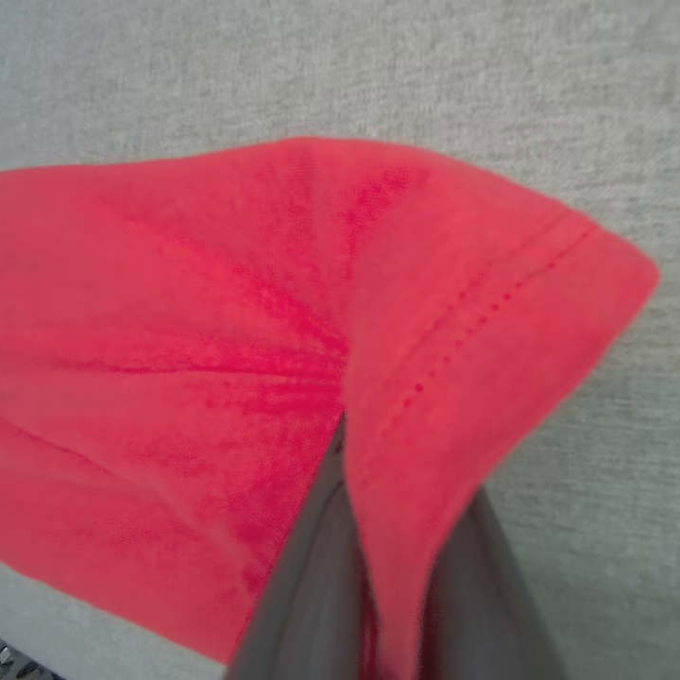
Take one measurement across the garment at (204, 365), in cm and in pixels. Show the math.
True span ~ 13.8 cm
Edge pixels: (177, 641), (226, 151)
Span in the image = sqrt((226 - 177)**2 + (641 - 151)**2) = 492 px
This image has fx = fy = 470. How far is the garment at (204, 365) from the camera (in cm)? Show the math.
Depth = focal length * true span / span in the image = 470 * 13.8 / 492 = 13.2 cm
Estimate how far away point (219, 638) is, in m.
0.130
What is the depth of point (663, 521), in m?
0.086
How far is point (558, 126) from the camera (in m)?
0.092
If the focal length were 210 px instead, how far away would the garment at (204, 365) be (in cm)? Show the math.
Depth = focal length * true span / span in the image = 210 * 13.8 / 492 = 5.9 cm
